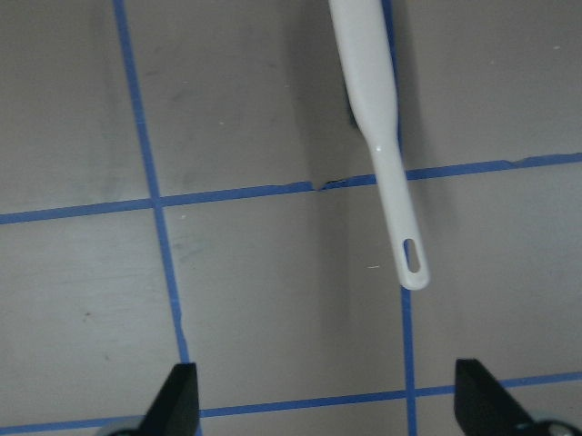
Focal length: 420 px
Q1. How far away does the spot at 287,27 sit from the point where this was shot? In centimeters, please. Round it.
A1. Roughly 38 cm from the viewpoint.

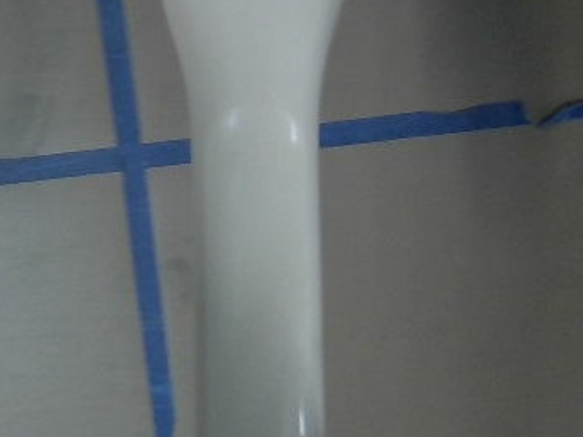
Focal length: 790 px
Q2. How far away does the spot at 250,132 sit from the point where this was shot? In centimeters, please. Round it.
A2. Roughly 13 cm from the viewpoint.

